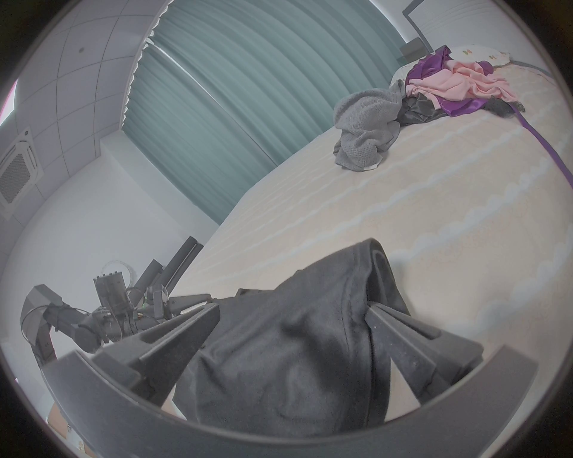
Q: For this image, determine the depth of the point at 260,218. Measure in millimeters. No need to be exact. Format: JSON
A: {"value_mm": 488}
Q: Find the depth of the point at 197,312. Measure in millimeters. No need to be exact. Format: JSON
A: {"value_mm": 74}
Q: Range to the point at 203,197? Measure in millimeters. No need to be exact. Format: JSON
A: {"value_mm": 2259}
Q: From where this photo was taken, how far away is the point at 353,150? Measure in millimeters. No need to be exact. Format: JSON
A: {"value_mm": 235}
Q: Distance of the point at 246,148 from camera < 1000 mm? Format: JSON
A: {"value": false}
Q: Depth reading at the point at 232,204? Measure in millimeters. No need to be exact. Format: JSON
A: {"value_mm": 2233}
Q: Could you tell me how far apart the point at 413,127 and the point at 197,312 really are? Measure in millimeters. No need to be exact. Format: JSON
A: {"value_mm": 443}
